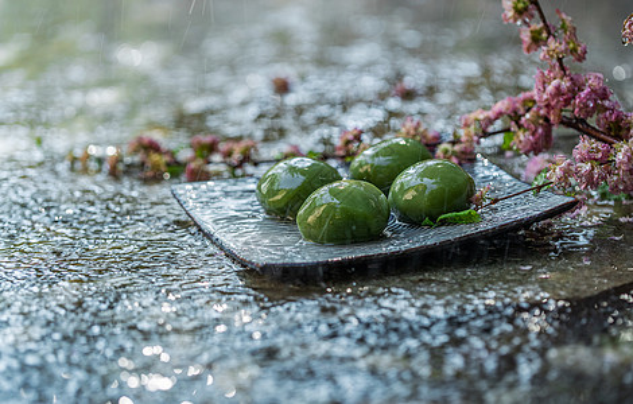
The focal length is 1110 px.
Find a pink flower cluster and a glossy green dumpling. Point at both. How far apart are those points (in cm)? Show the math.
Pink flower cluster: pixel (151, 156), depth ≈ 85.4 cm
Glossy green dumpling: pixel (344, 213), depth ≈ 61.3 cm
Difference across the image ≈ 14.8 cm
Depth difference = 85.4 - 61.3 = 24.1 cm
Distance = √(difference across the image² + depth difference²) = √(14.8² + 24.1²) = 28.3 cm
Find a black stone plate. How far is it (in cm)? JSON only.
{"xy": [314, 260], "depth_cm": 58.8}
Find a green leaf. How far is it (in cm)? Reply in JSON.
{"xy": [458, 218], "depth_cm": 62.3}
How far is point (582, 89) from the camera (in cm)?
68.8
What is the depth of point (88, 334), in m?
0.558
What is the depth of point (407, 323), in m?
0.554
